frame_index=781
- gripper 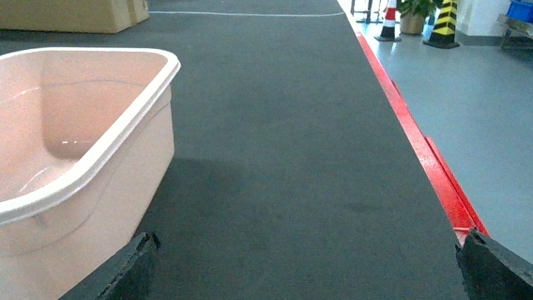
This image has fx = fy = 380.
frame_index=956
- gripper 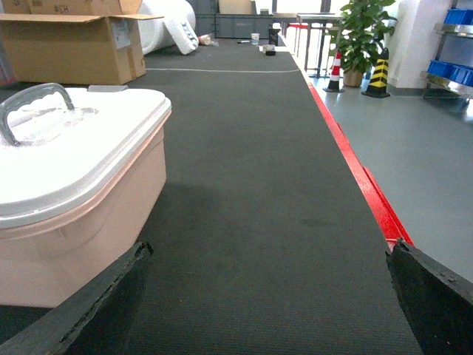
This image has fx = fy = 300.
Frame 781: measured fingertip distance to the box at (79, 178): 201 millimetres
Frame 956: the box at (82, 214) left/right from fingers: Left by 141 millimetres
